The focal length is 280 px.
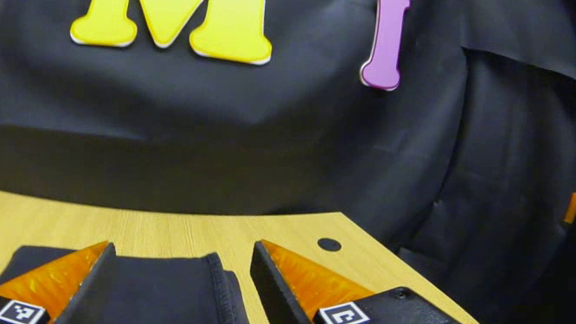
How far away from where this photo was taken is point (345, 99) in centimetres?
55.6

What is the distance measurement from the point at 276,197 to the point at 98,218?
1.229 feet

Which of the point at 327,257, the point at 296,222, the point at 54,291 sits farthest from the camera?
the point at 296,222

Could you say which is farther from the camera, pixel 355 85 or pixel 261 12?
pixel 355 85

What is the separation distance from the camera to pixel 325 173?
0.625 m

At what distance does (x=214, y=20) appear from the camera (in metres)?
0.383

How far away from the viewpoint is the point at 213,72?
0.415 m

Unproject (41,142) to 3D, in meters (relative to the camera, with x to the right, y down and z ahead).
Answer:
(-0.395, -0.028, 0.317)

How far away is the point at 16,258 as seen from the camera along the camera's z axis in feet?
0.754

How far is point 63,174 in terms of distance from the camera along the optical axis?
366 millimetres

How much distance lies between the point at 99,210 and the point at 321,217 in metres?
0.516

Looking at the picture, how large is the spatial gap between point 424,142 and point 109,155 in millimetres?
796

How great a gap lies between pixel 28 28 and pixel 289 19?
456mm

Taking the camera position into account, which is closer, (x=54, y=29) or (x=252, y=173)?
(x=54, y=29)

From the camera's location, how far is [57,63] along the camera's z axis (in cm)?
28.6

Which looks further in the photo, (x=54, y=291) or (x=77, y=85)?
(x=77, y=85)

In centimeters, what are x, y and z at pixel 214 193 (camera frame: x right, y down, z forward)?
(-14.2, 7.1, 53.3)

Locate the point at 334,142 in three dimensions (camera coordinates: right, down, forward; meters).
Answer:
(0.101, -0.046, 0.592)

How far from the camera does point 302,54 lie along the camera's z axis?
47.2cm

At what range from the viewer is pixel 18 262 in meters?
0.226

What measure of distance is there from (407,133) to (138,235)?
0.689m

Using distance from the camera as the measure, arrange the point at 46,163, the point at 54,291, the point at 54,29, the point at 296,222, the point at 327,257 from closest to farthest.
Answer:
the point at 54,291
the point at 54,29
the point at 46,163
the point at 327,257
the point at 296,222

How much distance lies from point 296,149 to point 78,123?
1.333ft
